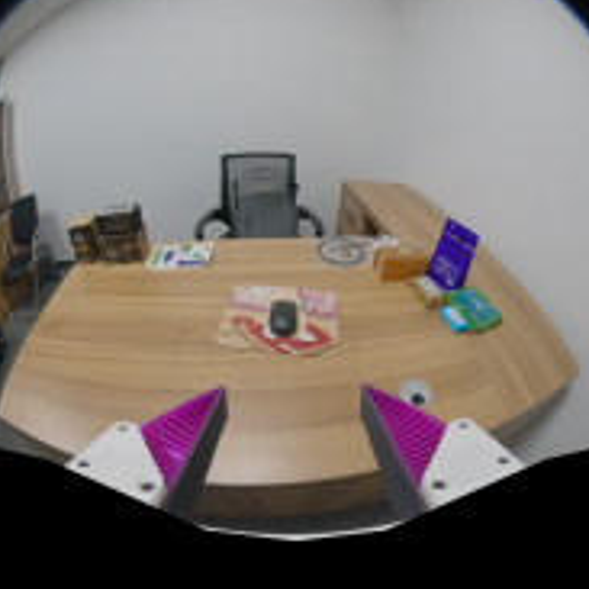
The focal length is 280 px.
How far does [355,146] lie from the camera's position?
173.6 cm

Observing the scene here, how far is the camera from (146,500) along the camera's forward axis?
0.06 meters

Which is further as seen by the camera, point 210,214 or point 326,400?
point 210,214

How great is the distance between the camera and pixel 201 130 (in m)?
1.55

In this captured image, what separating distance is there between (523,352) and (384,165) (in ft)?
5.53

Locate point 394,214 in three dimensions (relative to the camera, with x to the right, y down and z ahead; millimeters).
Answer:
(456, -366, 1197)

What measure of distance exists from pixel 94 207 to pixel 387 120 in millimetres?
2289

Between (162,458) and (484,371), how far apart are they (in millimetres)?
665

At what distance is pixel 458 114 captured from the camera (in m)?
1.02

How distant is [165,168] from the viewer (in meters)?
1.67

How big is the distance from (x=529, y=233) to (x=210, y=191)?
1893 mm

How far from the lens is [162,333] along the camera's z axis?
0.57 m

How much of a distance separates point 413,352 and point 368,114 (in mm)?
1721

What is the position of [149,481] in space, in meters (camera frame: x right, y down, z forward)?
(-0.046, 0.060, 0.065)

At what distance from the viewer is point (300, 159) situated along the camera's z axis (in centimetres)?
176.6

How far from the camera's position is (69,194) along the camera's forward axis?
157.9 cm

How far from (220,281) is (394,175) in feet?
5.55

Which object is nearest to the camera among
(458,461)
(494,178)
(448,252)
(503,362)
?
(458,461)

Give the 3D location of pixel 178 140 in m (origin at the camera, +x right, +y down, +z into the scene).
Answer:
(-0.779, -1.025, 1.562)

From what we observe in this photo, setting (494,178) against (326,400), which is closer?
(326,400)

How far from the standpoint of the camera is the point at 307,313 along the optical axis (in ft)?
2.12

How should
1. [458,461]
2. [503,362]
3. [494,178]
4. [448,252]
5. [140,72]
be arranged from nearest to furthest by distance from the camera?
[458,461] < [503,362] < [448,252] < [494,178] < [140,72]

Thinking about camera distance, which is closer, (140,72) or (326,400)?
(326,400)
